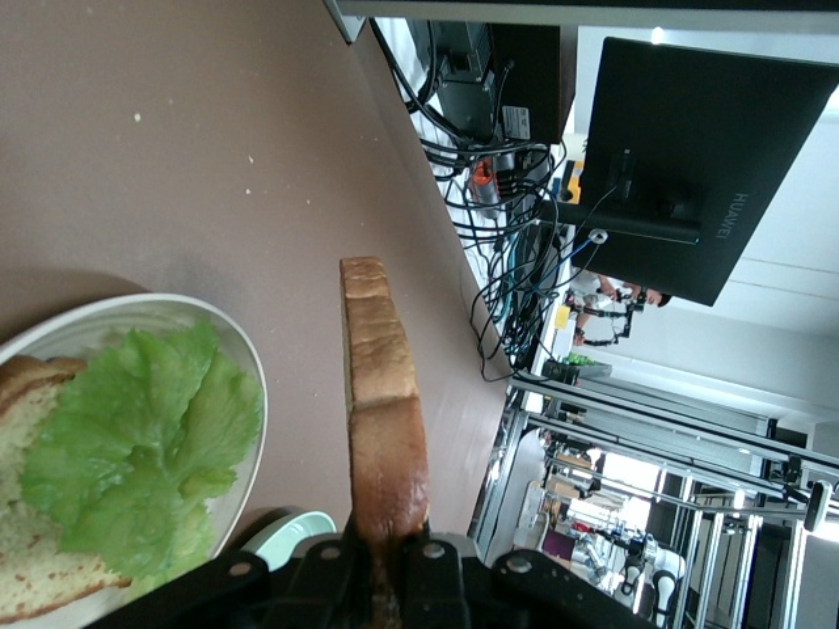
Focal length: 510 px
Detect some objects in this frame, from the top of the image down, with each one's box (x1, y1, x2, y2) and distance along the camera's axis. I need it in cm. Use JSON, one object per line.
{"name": "black computer monitor", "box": [561, 38, 839, 305], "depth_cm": 86.3}
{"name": "white plate", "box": [0, 294, 267, 629], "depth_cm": 22.2}
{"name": "green lettuce leaf", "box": [21, 322, 262, 588], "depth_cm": 25.4}
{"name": "light green bowl", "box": [243, 511, 337, 571], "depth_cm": 43.6}

